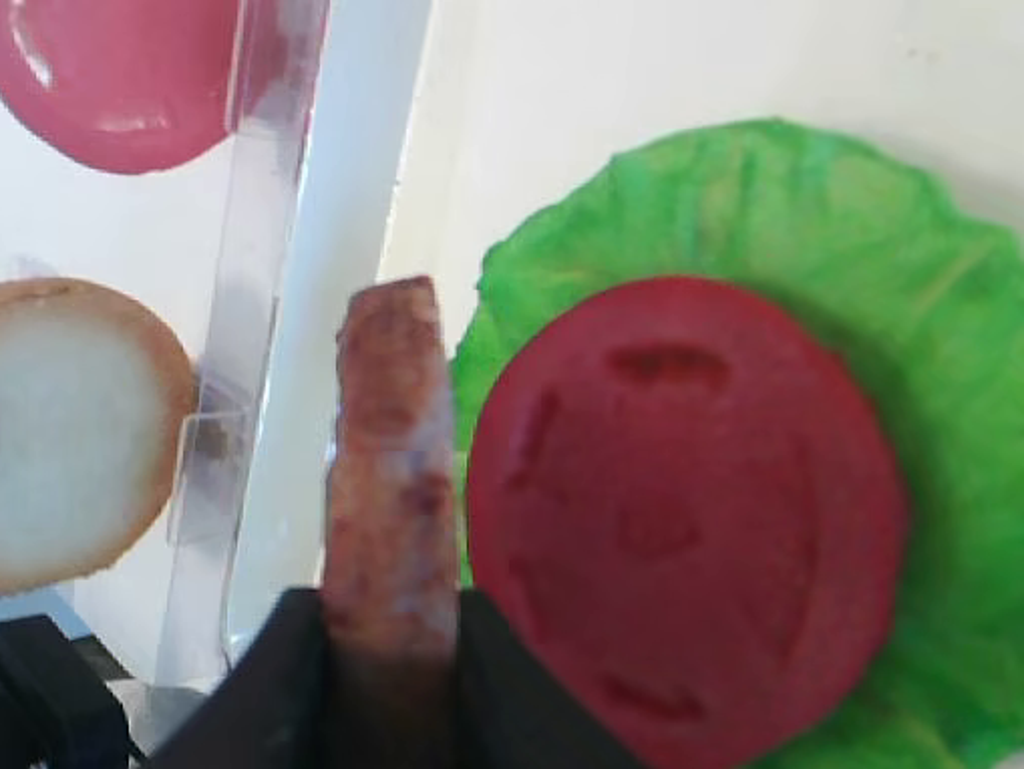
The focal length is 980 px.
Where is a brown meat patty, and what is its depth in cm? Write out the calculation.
Pixel: (391, 443)
Edges: (322, 601), (457, 601)
Apparent span = 457 - 322 = 135 px
Real span: about 1.4 cm
Distance from the camera = focal length * real span / apparent span = 980 * 1.4 / 135 = 10.2 cm
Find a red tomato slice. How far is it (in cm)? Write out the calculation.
Pixel: (685, 544)
Edges: (528, 346), (859, 677)
Apparent span = sqrt((859 - 528)^2 + (677 - 346)^2) = 468 px
Real span: about 7.8 cm
Distance from the camera = focal length * real span / apparent span = 980 * 7.8 / 468 = 16.3 cm
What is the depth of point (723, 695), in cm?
15.8
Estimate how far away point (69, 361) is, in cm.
28.0
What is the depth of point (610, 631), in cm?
17.4
